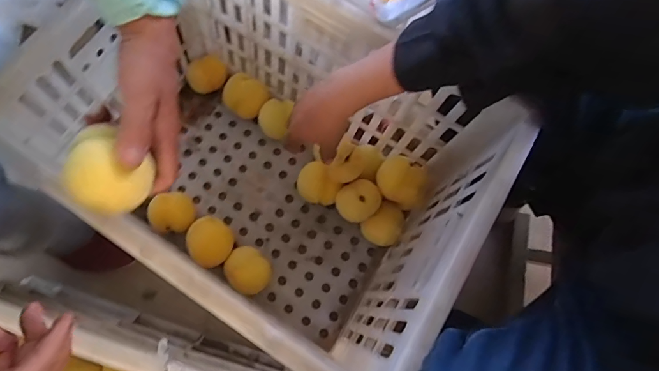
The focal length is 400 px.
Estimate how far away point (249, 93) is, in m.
0.666
